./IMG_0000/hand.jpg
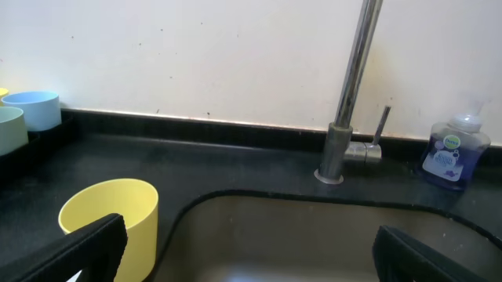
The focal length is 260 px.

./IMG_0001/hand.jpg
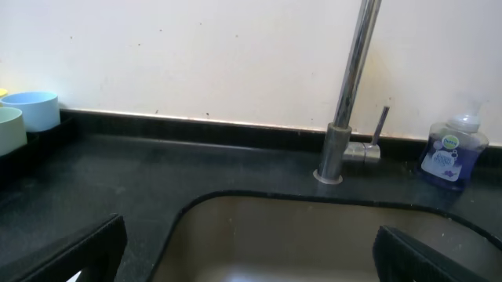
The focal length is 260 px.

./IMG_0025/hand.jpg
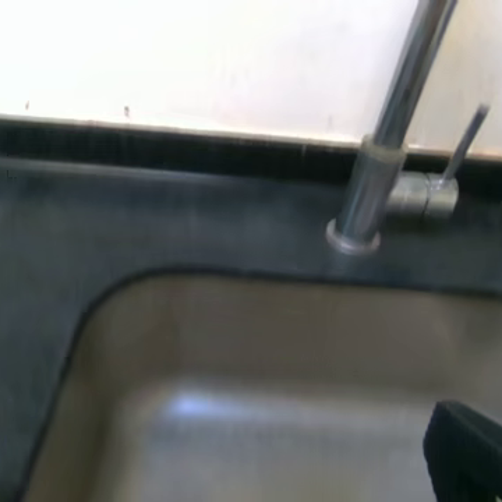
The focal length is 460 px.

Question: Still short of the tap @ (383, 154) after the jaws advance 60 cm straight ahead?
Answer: no

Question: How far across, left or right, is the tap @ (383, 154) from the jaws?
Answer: right by 13.4 cm

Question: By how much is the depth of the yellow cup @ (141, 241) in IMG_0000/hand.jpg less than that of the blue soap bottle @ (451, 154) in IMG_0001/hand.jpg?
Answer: 18.8 cm

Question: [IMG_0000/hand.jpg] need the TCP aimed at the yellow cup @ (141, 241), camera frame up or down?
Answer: down

